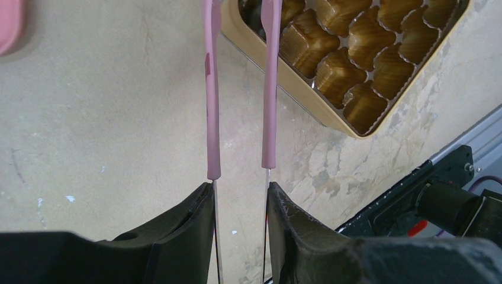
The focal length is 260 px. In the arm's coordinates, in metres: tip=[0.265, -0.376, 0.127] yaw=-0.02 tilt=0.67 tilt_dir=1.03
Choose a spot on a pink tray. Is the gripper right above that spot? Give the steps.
Pink tray: at (13, 22)
Going straight down, the gripper lands at: (204, 142)
Offset right in the image ≈ -0.128 m
Offset up in the image ≈ 0.097 m
Image right, in the arm's axes = (cos(yaw), sin(yaw)) = (cos(-0.02), sin(-0.02)) = (1.000, -0.020)
Image up, in the arm's axes = (-sin(yaw), cos(yaw)) = (0.020, 1.000)
Move = offset right × image right + offset up × image up = -0.128 × (1.000, -0.020) + 0.097 × (0.020, 1.000) = (-0.126, 0.100) m
New position = tip + move = (0.265, -0.376) + (-0.126, 0.100) = (0.139, -0.276) m
Length of the move = √((-0.126)² + 0.100²) = 0.161 m
Lined up (within 0.02 m)? 0.161 ≥ 0.02, so no
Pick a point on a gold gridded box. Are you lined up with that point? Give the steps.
Gold gridded box: at (358, 45)
Going straight down, the gripper lands at: (204, 142)
Offset right in the image ≈ 0.144 m
Offset up in the image ≈ 0.092 m
Image right, in the arm's axes = (cos(yaw), sin(yaw)) = (cos(-0.02), sin(-0.02)) = (1.000, -0.020)
Image up, in the arm's axes = (-sin(yaw), cos(yaw)) = (0.020, 1.000)
Move = offset right × image right + offset up × image up = 0.144 × (1.000, -0.020) + 0.092 × (0.020, 1.000) = (0.146, 0.089) m
New position = tip + move = (0.265, -0.376) + (0.146, 0.089) = (0.411, -0.287) m
Length of the move = √(0.146² + 0.089²) = 0.171 m
Lined up (within 0.02 m)? 0.171 ≥ 0.02, so no
